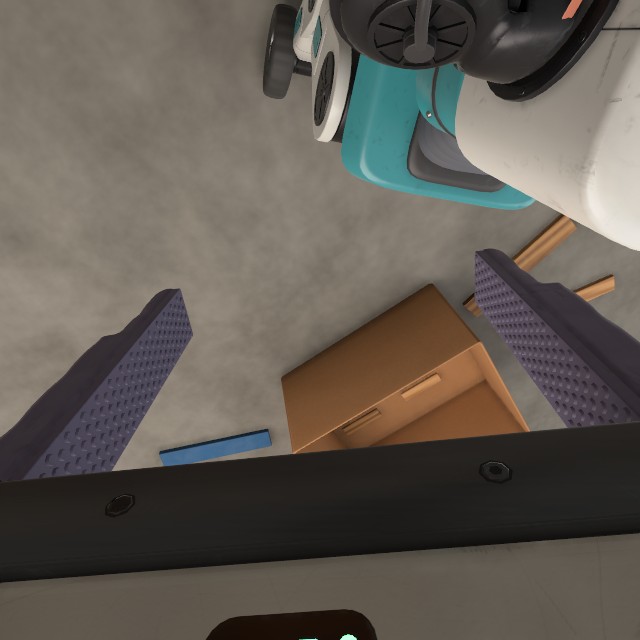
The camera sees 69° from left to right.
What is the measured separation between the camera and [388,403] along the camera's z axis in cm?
202.1

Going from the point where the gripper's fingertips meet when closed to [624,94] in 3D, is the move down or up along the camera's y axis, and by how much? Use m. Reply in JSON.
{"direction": "up", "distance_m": 0.088}

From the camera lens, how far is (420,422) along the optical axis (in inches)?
81.62

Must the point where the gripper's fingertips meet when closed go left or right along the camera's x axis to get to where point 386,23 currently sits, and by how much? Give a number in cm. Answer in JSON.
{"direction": "right", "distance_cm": 2.8}

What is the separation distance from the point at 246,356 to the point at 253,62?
0.98m

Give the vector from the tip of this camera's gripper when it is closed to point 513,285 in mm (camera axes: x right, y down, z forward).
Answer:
(63, -1, -49)

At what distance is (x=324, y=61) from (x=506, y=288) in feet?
2.08

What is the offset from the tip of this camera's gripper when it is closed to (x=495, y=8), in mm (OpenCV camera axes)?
(77, -132, 7)

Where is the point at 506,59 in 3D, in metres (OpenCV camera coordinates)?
(0.096, -0.134, 0.239)

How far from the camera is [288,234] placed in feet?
5.08

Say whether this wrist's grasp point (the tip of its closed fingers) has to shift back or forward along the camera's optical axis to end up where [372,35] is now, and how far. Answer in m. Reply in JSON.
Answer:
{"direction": "forward", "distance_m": 0.021}

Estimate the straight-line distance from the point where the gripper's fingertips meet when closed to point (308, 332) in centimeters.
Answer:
155.7

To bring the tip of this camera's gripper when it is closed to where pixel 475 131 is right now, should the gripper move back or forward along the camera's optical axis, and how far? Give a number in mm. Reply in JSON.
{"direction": "forward", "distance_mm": 114}

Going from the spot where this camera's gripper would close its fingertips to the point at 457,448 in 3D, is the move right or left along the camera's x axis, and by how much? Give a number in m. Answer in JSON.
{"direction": "right", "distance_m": 0.019}

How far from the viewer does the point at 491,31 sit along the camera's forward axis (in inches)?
8.97

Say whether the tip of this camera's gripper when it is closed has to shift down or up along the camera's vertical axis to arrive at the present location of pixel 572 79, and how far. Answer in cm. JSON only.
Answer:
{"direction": "up", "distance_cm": 10.8}

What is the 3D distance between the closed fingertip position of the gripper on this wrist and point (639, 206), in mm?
164

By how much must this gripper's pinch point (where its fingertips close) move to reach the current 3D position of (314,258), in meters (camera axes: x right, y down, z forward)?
(-0.022, -0.201, 1.400)

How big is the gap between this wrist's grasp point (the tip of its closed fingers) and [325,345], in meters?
1.60

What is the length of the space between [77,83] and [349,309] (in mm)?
1081
